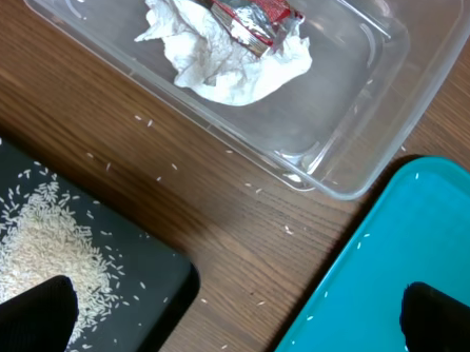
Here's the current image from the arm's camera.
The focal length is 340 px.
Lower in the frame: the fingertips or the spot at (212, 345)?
the spot at (212, 345)
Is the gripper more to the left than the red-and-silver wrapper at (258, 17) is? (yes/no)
yes
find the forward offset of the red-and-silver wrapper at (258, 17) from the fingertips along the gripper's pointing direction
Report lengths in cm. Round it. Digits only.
22
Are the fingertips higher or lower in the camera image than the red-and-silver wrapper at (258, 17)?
lower
